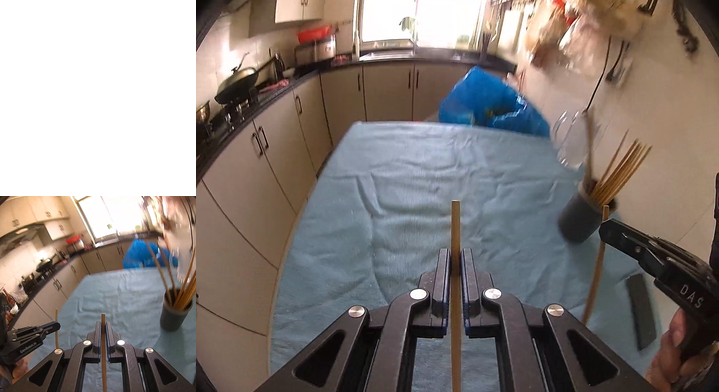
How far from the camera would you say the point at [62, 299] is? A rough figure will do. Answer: Approx. 4 ft
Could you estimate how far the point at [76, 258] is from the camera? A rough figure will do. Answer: Approx. 5 ft
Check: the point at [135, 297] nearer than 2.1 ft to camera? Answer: Yep
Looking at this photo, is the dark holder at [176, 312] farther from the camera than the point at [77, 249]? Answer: Nope
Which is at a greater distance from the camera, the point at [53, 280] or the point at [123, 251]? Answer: The point at [123, 251]
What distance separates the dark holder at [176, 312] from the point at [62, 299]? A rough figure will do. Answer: Approx. 4 ft
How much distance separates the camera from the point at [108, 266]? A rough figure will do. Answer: Approx. 5 ft
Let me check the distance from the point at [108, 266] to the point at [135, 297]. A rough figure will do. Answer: Approx. 4 ft
